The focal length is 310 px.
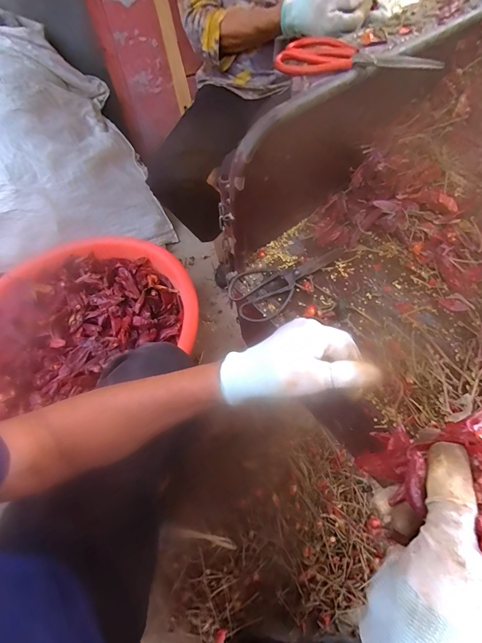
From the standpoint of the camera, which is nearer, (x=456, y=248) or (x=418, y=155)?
(x=456, y=248)

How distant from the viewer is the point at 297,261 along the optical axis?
1.749ft

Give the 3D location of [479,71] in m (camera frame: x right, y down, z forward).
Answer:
(0.396, -0.414, 0.520)

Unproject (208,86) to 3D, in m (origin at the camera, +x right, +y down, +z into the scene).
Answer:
(-0.078, -0.559, 0.748)

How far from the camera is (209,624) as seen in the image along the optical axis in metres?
0.577

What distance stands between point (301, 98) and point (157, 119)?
0.948m

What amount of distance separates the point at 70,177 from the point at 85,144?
0.389 feet

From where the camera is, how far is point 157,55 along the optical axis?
0.994 metres

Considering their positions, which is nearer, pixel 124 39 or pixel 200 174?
pixel 200 174

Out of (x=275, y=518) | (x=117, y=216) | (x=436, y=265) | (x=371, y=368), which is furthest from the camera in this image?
(x=117, y=216)

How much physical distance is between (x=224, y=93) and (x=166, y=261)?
0.414 metres

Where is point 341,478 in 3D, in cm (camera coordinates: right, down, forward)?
(22.1, 34.5, 69.0)

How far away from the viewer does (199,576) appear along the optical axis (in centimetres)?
61.0

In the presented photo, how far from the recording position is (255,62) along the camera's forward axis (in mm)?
694

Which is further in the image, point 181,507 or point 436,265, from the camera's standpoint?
point 181,507

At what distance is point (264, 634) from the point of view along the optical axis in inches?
22.44

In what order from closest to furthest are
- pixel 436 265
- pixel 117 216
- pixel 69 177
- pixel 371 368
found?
pixel 371 368 < pixel 436 265 < pixel 69 177 < pixel 117 216

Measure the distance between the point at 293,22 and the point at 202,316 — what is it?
2.282 ft

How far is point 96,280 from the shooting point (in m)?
0.806

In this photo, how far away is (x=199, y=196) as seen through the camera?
2.444ft

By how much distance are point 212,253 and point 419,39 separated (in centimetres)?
75.7

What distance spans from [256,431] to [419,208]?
0.556 metres

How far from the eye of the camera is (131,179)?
39.54 inches
